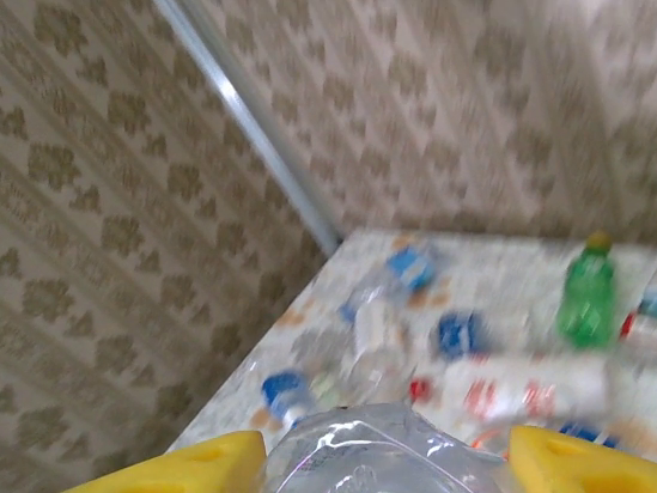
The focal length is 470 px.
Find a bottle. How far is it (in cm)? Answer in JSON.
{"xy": [586, 308], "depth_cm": 53.4}
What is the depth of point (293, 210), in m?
0.99
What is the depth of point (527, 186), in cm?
67.9
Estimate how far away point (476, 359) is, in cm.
56.6
